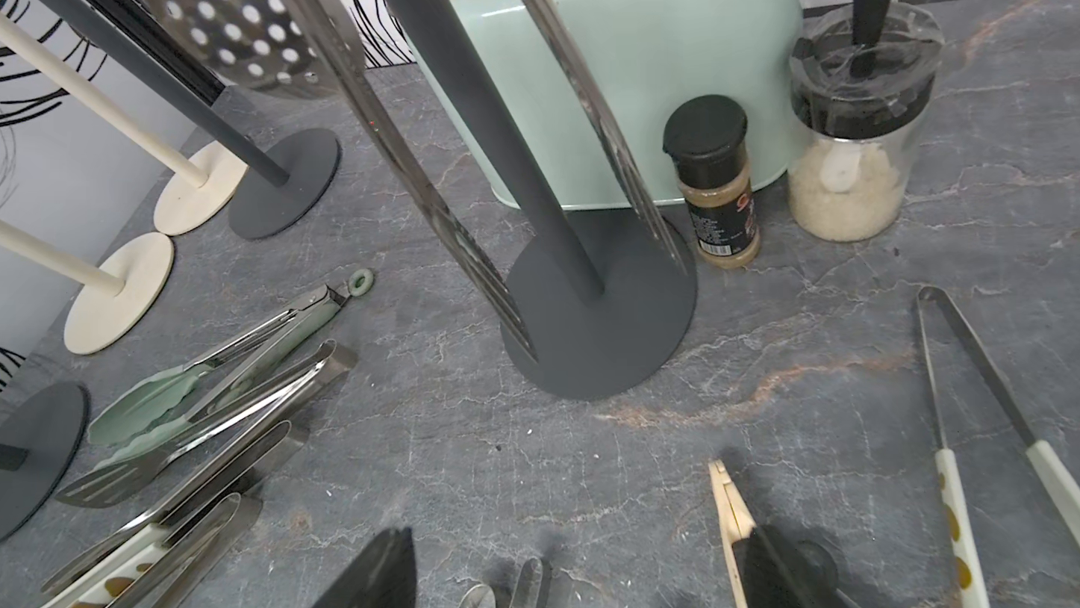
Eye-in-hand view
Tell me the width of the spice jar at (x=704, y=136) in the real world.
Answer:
approx. 36 mm
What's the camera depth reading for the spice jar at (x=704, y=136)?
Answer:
approx. 244 mm
